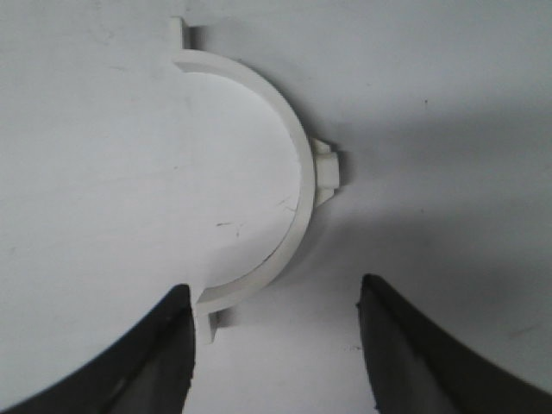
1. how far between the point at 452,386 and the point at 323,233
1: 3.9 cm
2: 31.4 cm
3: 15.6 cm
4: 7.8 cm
3
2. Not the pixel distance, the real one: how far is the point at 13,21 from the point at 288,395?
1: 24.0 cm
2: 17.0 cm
1
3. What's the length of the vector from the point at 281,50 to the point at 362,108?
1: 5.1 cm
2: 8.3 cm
1
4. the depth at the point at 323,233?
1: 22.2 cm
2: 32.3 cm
1
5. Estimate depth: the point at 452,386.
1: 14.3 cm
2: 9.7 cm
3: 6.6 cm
3
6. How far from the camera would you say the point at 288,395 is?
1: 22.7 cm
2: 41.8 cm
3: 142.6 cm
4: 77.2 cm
1
